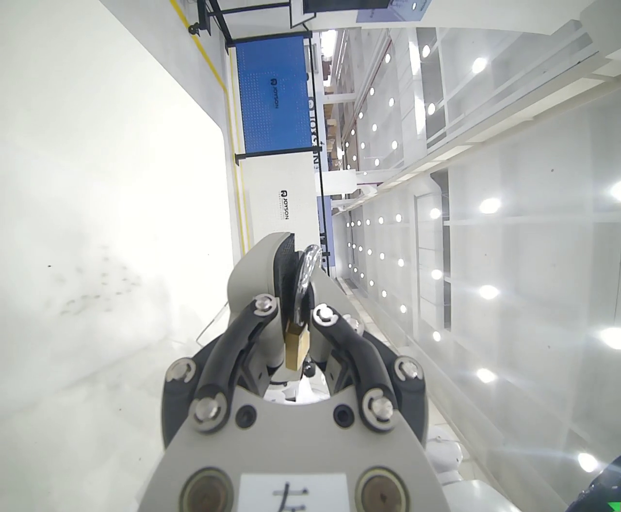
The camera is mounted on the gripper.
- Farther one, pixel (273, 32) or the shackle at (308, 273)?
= pixel (273, 32)
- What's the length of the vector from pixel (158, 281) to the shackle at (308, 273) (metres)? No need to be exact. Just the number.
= 0.31
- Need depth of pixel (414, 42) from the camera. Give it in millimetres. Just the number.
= 3974
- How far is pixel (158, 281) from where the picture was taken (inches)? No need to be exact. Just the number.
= 13
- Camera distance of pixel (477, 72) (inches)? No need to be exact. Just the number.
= 128
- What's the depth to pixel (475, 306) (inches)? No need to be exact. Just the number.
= 158
